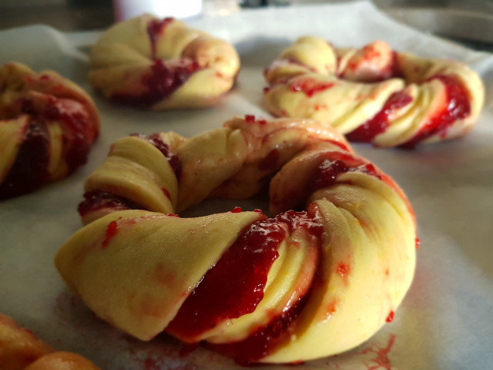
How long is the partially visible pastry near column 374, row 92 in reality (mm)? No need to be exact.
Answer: 99
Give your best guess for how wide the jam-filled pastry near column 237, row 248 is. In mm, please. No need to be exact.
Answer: 96
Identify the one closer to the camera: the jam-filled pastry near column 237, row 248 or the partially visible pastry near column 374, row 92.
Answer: jam-filled pastry
